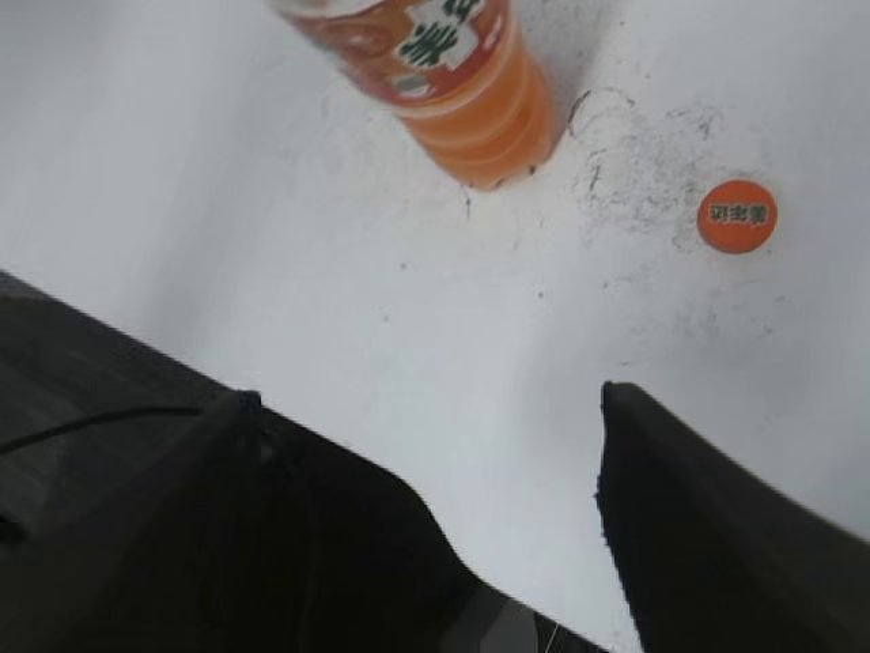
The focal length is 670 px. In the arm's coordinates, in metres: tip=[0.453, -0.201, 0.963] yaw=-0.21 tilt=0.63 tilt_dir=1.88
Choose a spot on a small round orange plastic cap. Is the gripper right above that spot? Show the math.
Small round orange plastic cap: at (738, 214)
Where the gripper would land: (564, 402)
Offset right in the image ~ 0.071 m
Offset up in the image ~ 0.073 m
Image right, in the arm's axes = (cos(yaw), sin(yaw)) = (cos(-0.21), sin(-0.21)) = (0.978, -0.208)
Image up, in the arm's axes = (-sin(yaw), cos(yaw)) = (0.208, 0.978)
Move = offset right * image right + offset up * image up = 0.071 * (0.978, -0.208) + 0.073 * (0.208, 0.978) = (0.085, 0.057) m
Goal = tip + move = (0.453, -0.201) + (0.085, 0.057) = (0.538, -0.144) m
Distance to move = sqrt(0.085**2 + 0.057**2) = 0.102 m
Lined up (within 0.02 m)? 0.102 >= 0.02, so no
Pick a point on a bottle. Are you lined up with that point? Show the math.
Bottle: at (451, 67)
Where the gripper would land: (564, 402)
Offset right in the image ~ -0.013 m
Offset up in the image ~ 0.098 m
Image right, in the arm's axes = (cos(yaw), sin(yaw)) = (cos(-0.21), sin(-0.21)) = (0.978, -0.208)
Image up, in the arm's axes = (-sin(yaw), cos(yaw)) = (0.208, 0.978)
Move = offset right * image right + offset up * image up = -0.013 * (0.978, -0.208) + 0.098 * (0.208, 0.978) = (0.008, 0.099) m
Goal = tip + move = (0.453, -0.201) + (0.008, 0.099) = (0.461, -0.102) m
Distance to move = sqrt(0.008**2 + 0.099**2) = 0.099 m
Lined up (within 0.02 m)? 0.099 >= 0.02, so no
